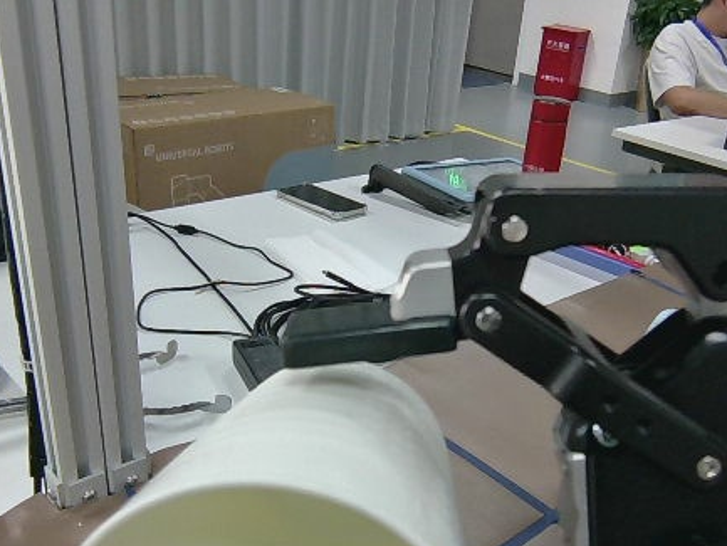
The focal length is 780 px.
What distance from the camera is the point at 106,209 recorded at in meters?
0.484

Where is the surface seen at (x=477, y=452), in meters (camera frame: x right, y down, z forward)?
(0.096, 0.151, 0.641)

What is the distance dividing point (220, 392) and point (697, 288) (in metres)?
0.720

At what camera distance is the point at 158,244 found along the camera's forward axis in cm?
119.9

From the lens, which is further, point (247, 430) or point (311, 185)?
point (311, 185)

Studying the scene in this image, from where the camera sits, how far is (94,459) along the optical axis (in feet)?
1.769

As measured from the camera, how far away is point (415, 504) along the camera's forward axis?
5.40 inches

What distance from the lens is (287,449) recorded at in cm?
14.1

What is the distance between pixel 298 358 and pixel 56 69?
339mm

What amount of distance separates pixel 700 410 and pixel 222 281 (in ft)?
3.193

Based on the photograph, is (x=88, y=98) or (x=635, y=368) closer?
(x=635, y=368)

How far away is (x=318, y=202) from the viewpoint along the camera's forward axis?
1.390m

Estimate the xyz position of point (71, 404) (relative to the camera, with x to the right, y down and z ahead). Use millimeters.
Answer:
(-190, 86, 515)

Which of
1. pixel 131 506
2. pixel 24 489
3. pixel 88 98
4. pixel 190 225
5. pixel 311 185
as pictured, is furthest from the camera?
pixel 311 185

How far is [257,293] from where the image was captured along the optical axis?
106.4 centimetres

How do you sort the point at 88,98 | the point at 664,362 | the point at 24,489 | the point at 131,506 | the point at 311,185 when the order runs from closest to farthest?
1. the point at 131,506
2. the point at 664,362
3. the point at 88,98
4. the point at 24,489
5. the point at 311,185

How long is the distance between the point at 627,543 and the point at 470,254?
0.075 m

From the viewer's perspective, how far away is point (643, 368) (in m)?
0.169

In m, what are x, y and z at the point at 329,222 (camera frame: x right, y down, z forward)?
(-0.056, -0.084, 1.328)

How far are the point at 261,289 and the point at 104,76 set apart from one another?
0.634 m

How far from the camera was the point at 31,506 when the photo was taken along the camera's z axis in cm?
54.3

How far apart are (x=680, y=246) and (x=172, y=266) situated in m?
1.026

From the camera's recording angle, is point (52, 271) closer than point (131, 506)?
No
